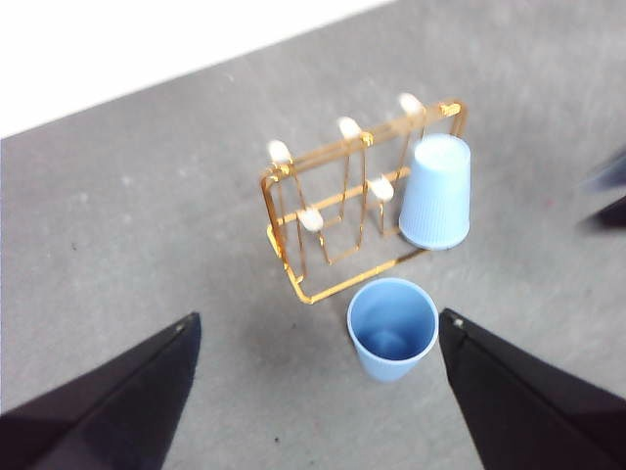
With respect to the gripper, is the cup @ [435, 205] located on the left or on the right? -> right
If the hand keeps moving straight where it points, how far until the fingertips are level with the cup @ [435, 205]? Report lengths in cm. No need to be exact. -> 35
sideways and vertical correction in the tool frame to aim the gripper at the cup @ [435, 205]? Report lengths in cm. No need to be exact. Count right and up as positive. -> 13, -7
